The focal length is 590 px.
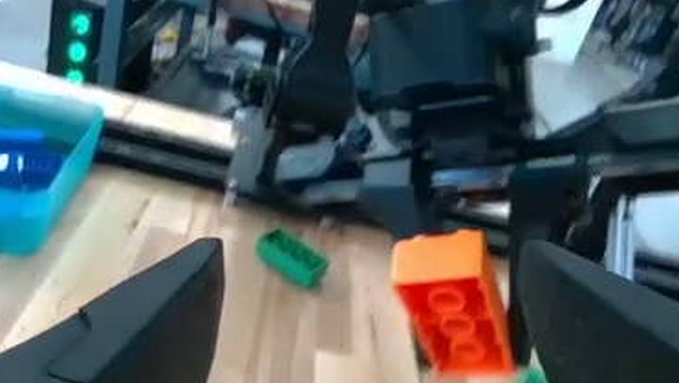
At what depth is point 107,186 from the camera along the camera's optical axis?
0.600m

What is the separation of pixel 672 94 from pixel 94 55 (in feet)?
7.279

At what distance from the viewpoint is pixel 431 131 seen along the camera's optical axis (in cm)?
25.9

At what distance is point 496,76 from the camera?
0.742 feet

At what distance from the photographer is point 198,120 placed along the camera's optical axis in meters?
0.775

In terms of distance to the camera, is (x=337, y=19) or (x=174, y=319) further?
(x=337, y=19)

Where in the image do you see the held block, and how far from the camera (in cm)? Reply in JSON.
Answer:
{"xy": [460, 303], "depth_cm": 21.4}

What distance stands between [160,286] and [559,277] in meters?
0.060

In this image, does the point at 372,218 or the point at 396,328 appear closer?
the point at 396,328

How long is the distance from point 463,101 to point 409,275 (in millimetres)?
78

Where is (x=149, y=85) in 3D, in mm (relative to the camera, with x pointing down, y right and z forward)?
(-421, -755, 2319)

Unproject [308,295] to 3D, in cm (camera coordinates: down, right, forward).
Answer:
(9.5, -2.9, 54.4)

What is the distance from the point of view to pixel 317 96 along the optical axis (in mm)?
596

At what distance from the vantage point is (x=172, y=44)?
108.69 inches

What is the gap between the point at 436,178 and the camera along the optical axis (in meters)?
0.275

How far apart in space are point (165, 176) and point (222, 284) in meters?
0.566

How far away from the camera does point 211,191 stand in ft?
2.128

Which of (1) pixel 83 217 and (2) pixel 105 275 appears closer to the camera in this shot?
(2) pixel 105 275
